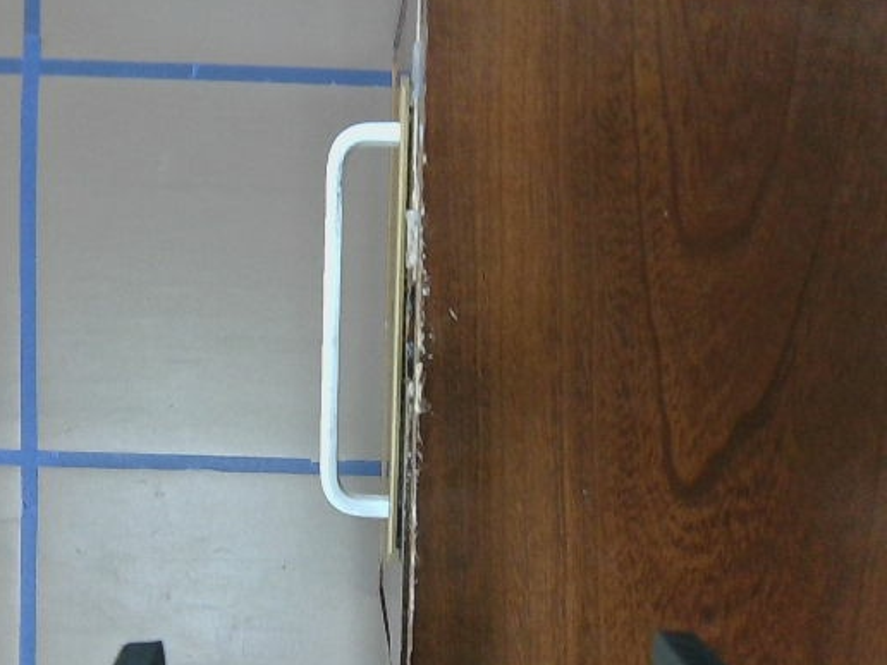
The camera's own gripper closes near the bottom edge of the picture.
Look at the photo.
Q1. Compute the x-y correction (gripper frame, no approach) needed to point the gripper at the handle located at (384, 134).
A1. right 4 mm and up 135 mm

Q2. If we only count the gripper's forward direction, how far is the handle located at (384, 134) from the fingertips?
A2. 191 mm

